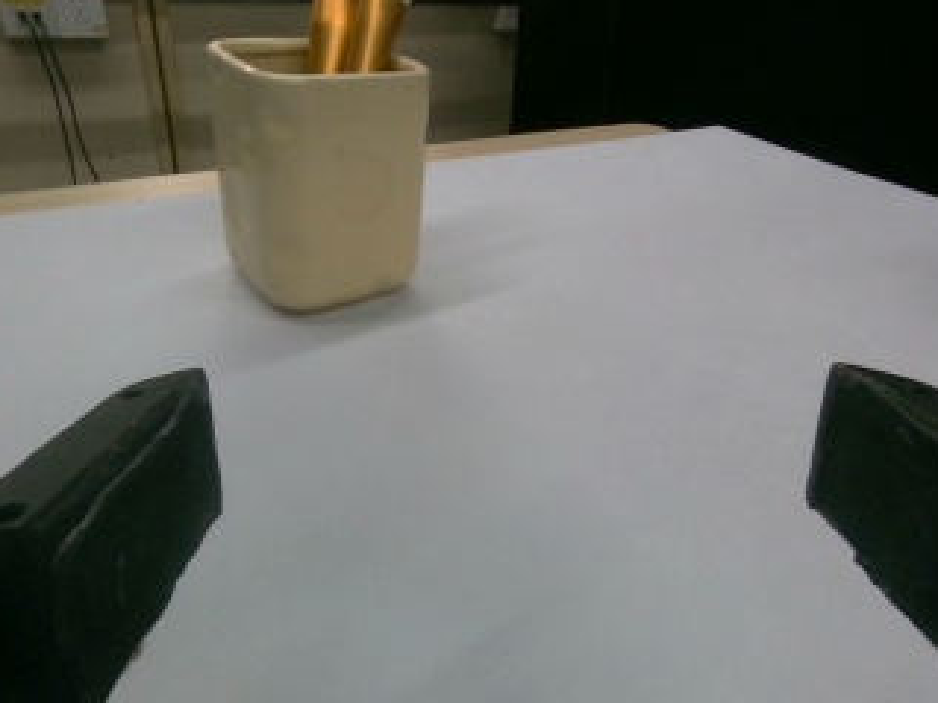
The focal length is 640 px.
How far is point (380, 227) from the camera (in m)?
0.298
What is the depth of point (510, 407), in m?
0.261
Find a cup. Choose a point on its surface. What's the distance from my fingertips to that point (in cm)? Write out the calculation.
Where the fingertips would meet: at (508, 386), depth ~ 11.2 cm
Cup: at (321, 166), depth ~ 26.3 cm
Ahead = object depth - fingertip depth = 26.3 - 11.2 = 15.1 cm
Right of the fingertips ~ -6.3 cm
Down from the fingertips ~ -8.2 cm
Distance = sqrt(ahead**2 + right**2 + down**2) = sqrt(15.1**2 + (-6.3)**2 + (-8.2)**2) = 18.3 cm
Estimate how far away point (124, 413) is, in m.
0.076
